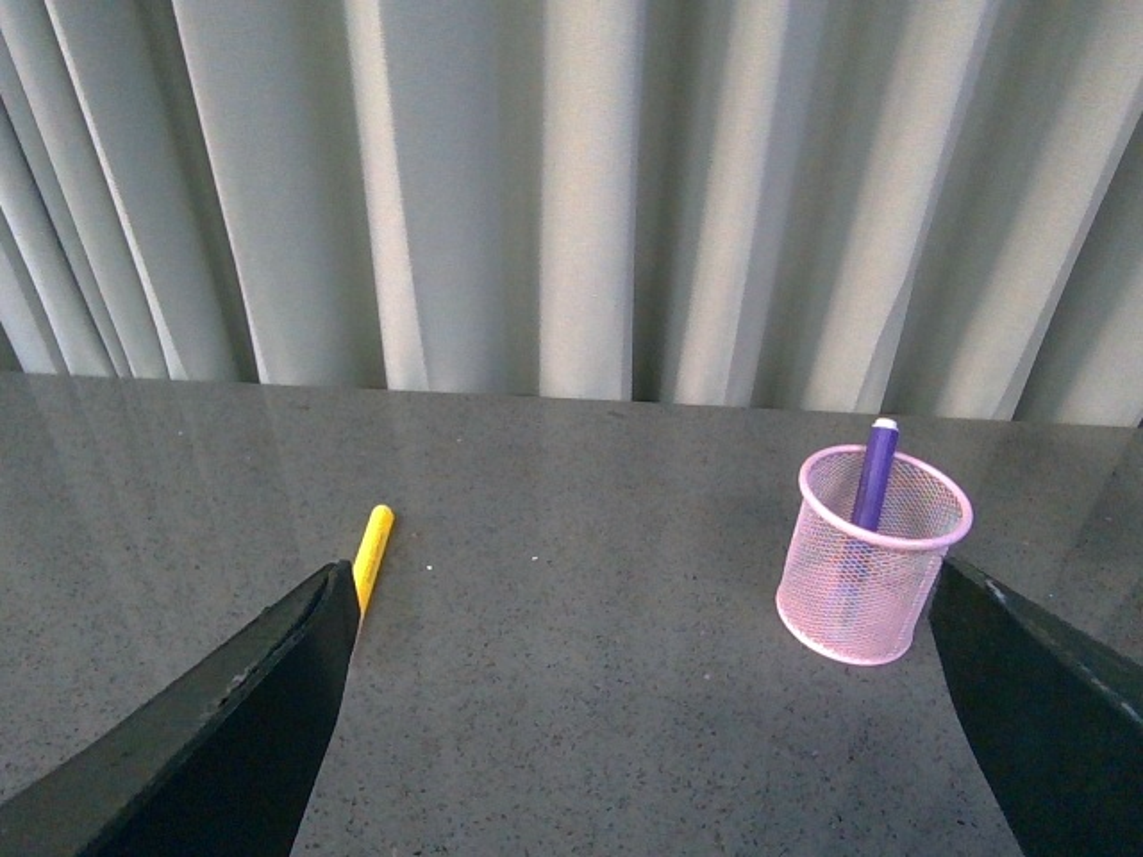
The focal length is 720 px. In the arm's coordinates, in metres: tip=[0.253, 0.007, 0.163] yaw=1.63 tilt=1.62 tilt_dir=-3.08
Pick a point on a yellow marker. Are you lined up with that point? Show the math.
Yellow marker: at (372, 554)
Where the gripper would land if it went straight down: below the picture
Gap right in the picture ≈ -0.131 m
Gap up in the picture ≈ 0.291 m
Picture right, in the arm's axes = (cos(yaw), sin(yaw)) = (cos(1.63), sin(1.63)) = (-0.059, 0.998)
Picture up, in the arm's axes = (-sin(yaw), cos(yaw)) = (-0.998, -0.059)
Move = gap right × picture right + gap up × picture up = -0.131 × (-0.059, 0.998) + 0.291 × (-0.998, -0.059) = (-0.283, -0.148) m
Target = tip + move = (0.253, 0.007) + (-0.283, -0.148) = (-0.030, -0.141) m
Distance to move = √((-0.283)² + (-0.148)²) = 0.319 m
Lined up (within 0.02 m)? 0.319 ≥ 0.02, so no
